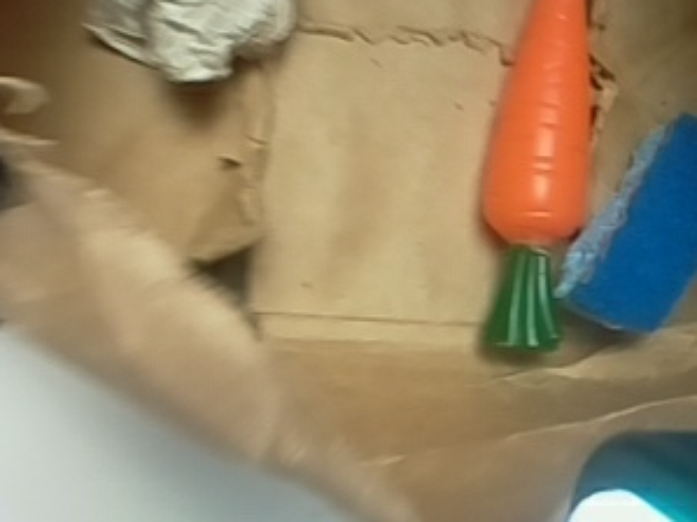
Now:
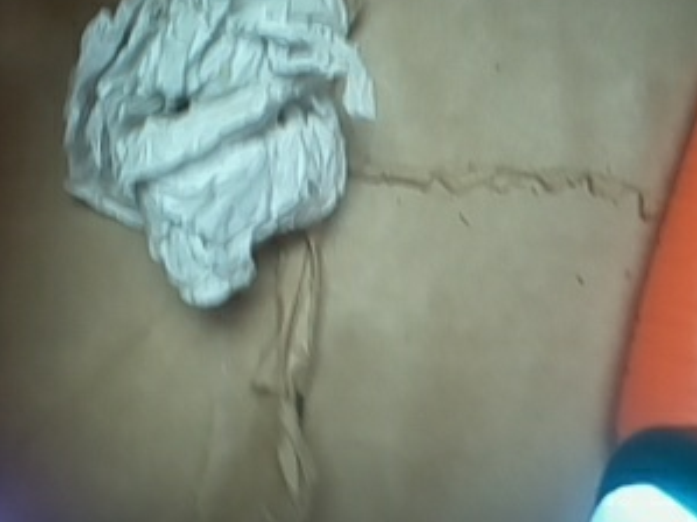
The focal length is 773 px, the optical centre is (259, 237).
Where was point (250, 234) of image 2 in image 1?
[229, 38]
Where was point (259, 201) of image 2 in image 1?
[236, 17]
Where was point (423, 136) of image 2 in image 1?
[346, 4]
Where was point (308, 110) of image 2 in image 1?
out of view
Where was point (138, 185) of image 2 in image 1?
out of view
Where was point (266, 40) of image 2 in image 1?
out of view
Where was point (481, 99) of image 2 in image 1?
out of view
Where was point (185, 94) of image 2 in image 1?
out of view
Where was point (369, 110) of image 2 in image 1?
out of view
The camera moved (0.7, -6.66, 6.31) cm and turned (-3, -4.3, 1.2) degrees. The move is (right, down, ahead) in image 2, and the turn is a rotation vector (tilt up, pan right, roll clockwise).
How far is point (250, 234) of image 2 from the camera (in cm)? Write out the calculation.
Match in image 1: (229, 38)
Lens distortion: small
Without the rotation = (229, 38) rotated by (3, 4.3, -1.2) degrees = (282, -6)
Parallax in y = -6 - 234 = -240 px
Pixels from centre = -6 - 237 = -243 px
Depth = (focal length * move down - pixels from centre * move ahead) / parallax = (773 * (-6.66) - (-243) * 6.31) / (-240) = (-5148.18 - (-1533.33)) / (-240) = -3614.85 / (-240) = 15.1 cm
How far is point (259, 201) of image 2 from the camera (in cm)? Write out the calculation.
Match in image 1: (236, 17)
Lens distortion: small
Without the rotation = (236, 17) rotated by (3, 4.3, -1.2) degrees = (289, -28)
Parallax in y = -28 - 201 = -229 px
Pixels from centre = -28 - 237 = -265 px
Depth = (focal length * move down - pixels from centre * move ahead) / parallax = (773 * (-6.66) - (-265) * 6.31) / (-229) = (-5148.18 - (-1672.15)) / (-229) = -3476.03 / (-229) = 15.2 cm
